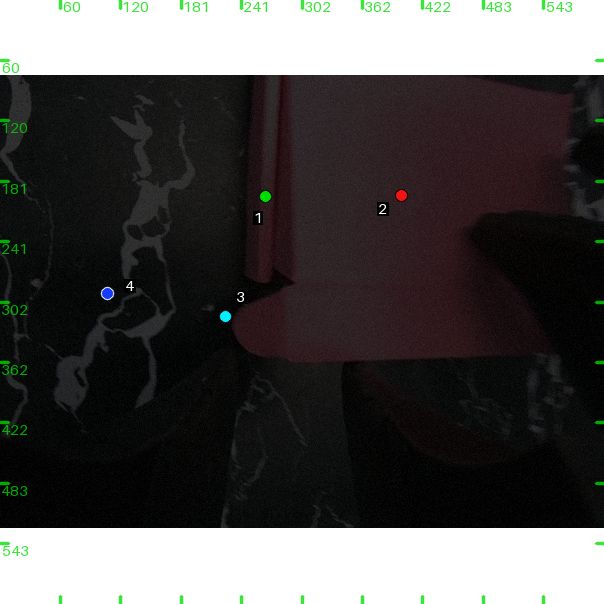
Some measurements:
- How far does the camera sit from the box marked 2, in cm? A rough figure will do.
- 15 cm
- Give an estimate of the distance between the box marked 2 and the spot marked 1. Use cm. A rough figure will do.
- 5 cm
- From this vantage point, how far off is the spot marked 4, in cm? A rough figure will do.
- 16 cm
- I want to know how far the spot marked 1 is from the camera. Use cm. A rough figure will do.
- 15 cm
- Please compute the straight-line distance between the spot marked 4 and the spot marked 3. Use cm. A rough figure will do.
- 4 cm
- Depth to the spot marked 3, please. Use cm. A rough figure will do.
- 17 cm
